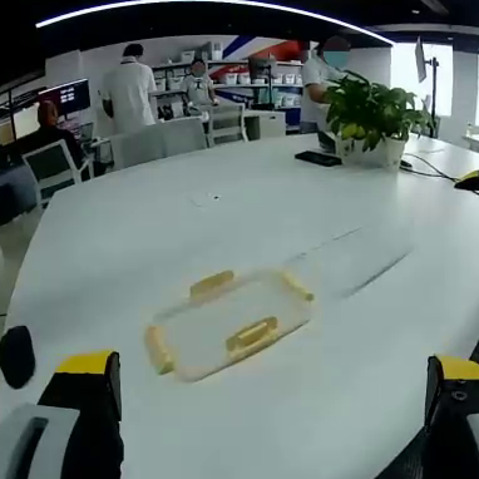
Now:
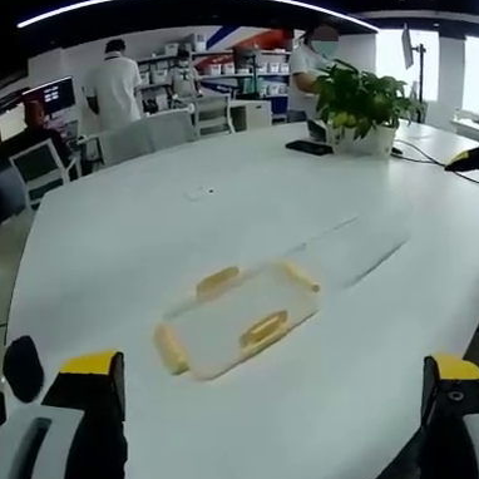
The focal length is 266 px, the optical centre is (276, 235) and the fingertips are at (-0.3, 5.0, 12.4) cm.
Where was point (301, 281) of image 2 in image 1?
[296, 290]
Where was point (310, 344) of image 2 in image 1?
[299, 352]
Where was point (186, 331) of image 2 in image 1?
[176, 332]
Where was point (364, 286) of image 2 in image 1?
[361, 297]
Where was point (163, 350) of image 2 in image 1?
[152, 350]
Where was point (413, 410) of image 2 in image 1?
[414, 418]
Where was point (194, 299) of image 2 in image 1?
[188, 301]
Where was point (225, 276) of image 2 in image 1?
[219, 280]
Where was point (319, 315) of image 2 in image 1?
[312, 323]
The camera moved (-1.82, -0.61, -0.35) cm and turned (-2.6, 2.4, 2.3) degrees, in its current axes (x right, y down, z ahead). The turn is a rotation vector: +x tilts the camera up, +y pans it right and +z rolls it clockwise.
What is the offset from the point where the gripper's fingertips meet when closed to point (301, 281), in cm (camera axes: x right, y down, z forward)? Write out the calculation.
In image 1: (296, 290)
Lens distortion: small
Corrected for the turn = (296, 290) rotated by (2.6, -2.4, -2.3) degrees = (287, 277)
Disparity in x = 287 − 301 = -14 px
Pixels from centre = 287 − 276 = 11 px
Depth = (focal length × move right − pixels from centre × move ahead) ÷ disparity = (266 × (-1.82) − 11 × (-0.35)) ÷ (-14) = (-484.12 − (-3.85)) ÷ (-14) = -480.27 ÷ (-14) = 34.3 cm
Right of the camera ≈ 3.2 cm
Down from the camera ≈ 6.1 cm
From the fingertips = (right, down, depth) − fingertips = (3.2, 6.1, 34.3) − (-0.3, 5.0, 12.4) = (3.5, 1.1, 21.9) cm
Between the fingers? no
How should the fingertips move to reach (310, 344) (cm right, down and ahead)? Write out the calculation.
In image 1: (299, 352)
Lens distortion: small
Corrected for the turn = (299, 352) rotated by (2.6, -2.4, -2.3) degrees = (292, 337)
Disparity in x = 292 − 310 = -18 px
Pixels from centre = 292 − 276 = 16 px
Depth = (focal length × move right − pixels from centre × move ahead) ÷ disparity = (266 × (-1.82) − 16 × (-0.35)) ÷ (-18) = (-484.12 − (-5.6)) ÷ (-18) = -478.52 ÷ (-18) = 26.6 cm
Right of the camera ≈ 3.6 cm
Down from the camera ≈ 11.7 cm
From the fingertips = (right, down, depth) − fingertips = (3.6, 11.7, 26.6) − (-0.3, 5.0, 12.4) = (3.9, 6.7, 14.2) cm
Between the fingers? no
